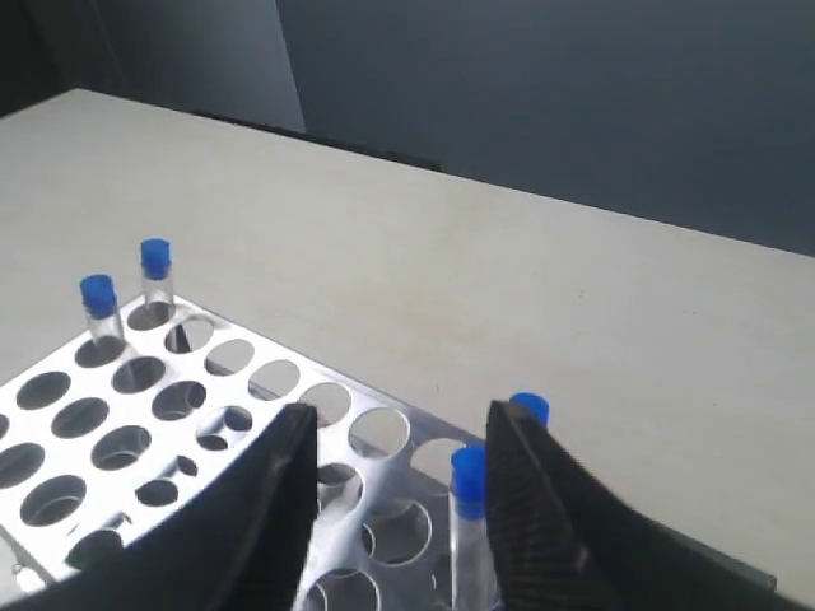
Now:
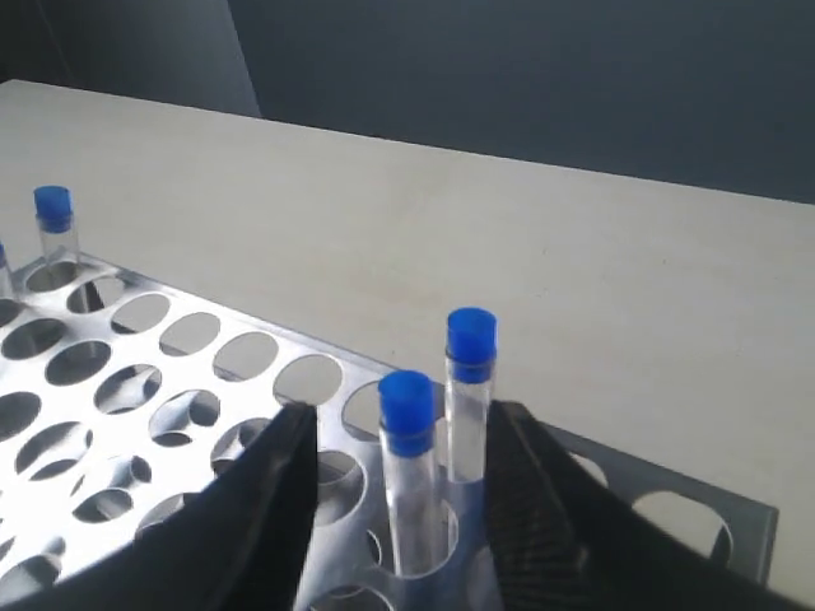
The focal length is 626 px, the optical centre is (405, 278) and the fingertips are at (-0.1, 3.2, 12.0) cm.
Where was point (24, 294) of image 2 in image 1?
[127, 332]
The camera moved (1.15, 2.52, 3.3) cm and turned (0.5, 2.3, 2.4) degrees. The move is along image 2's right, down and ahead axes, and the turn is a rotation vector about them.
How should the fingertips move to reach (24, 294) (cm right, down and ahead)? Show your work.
Match in image 1: (127, 332)
Lens distortion: small
With the camera's turn undone = (127, 332) rotated by (-0.5, -2.3, -2.4) degrees = (99, 351)
Parallax in x = 99 - 24 = 75 px
Pixels from centre = 99 - 405 = -306 px
Depth = (focal length * move right - pixels from centre * move ahead) / parallax = (626 * 1.15 - (-306) * 3.3) / 75 = (719.9 - (-1009.8)) / 75 = 1729.7 / 75 = 23.1 cm
Right of the camera: about -13.9 cm
Down from the camera: about 0.6 cm
Offset = (right, down, depth) - fingertips = (-13.9, 0.6, 23.1) - (-0.1, 3.2, 12.0) = (-13.8, -2.6, 11.1) cm
Between the fingers? no
